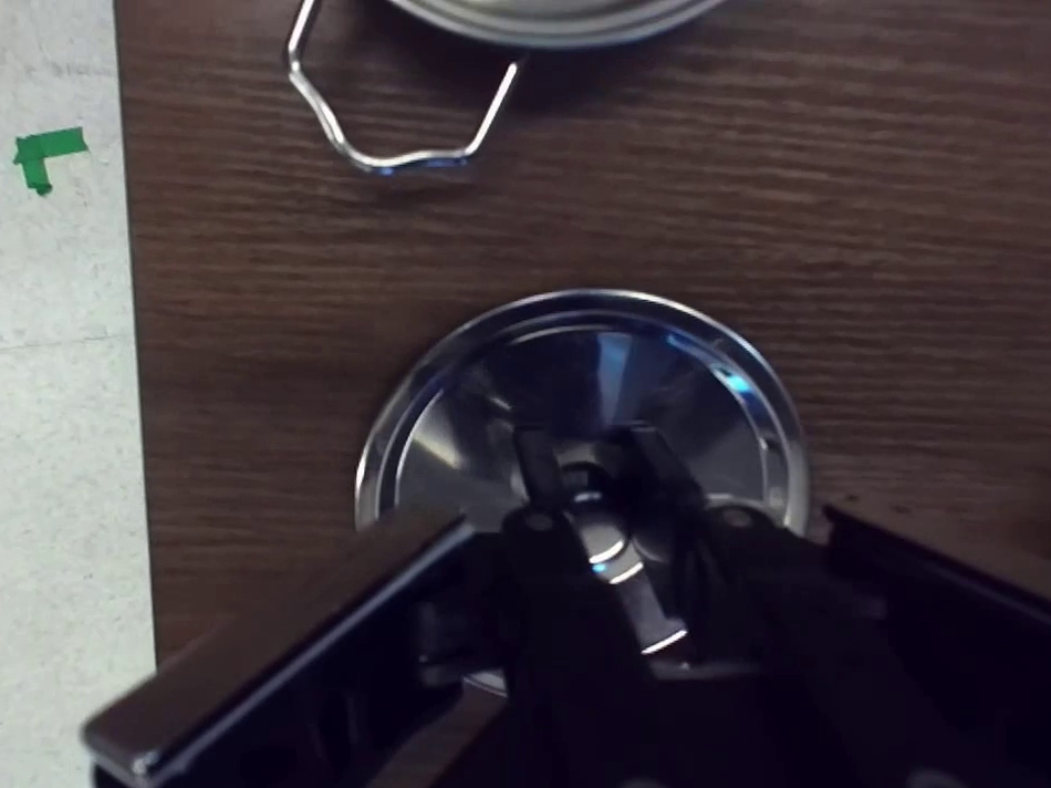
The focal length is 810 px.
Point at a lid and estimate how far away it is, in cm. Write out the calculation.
Location: (579, 363)
Opposite edges: (385, 408), (794, 413)
Size in pixels = sqrt((794 - 385)**2 + (413 - 408)**2) = 409 px
Physical size ~ 8.4 cm
Depth = focal length * physical size / size in pixels = 810 * 8.4 / 409 = 16.6 cm
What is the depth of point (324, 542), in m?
0.181
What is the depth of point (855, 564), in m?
0.119
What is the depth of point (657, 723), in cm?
7.6
